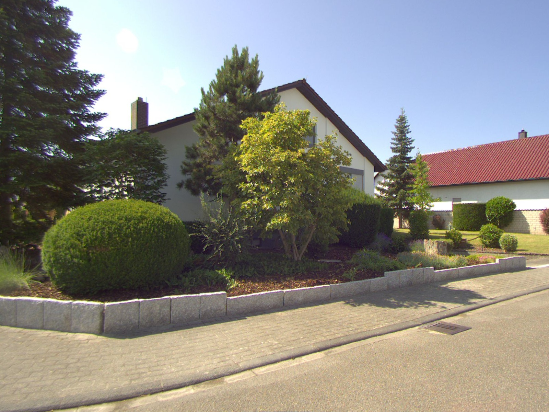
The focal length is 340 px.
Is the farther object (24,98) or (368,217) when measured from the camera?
(368,217)

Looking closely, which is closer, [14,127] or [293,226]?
[293,226]

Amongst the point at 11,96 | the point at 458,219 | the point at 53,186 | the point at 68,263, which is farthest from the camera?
the point at 458,219

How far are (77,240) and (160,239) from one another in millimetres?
1203

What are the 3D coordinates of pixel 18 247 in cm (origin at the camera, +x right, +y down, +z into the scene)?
(-721, 112, 982)

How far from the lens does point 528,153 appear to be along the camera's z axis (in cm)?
2722

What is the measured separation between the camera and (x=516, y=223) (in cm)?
2349

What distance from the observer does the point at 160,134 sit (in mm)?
12103

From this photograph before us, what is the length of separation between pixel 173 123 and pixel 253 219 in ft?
21.6

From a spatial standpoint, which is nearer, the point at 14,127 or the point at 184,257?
the point at 184,257

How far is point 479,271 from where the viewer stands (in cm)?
876

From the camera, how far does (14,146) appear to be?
923cm

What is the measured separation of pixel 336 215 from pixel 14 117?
27.5ft

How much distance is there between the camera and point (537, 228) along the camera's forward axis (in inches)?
879

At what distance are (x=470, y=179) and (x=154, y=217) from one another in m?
29.6

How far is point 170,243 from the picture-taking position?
19.4 ft

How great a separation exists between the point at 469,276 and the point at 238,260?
18.3 ft

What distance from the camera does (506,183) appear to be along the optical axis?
87.9 ft

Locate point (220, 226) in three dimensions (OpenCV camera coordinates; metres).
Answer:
(-1.11, 0.40, 6.97)

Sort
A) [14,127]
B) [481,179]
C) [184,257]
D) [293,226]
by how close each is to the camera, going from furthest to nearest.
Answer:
[481,179], [14,127], [184,257], [293,226]

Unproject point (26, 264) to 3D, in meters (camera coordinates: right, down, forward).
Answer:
(-5.39, 1.23, 7.56)

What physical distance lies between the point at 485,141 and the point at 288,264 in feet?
109

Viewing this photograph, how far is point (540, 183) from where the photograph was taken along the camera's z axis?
2488cm
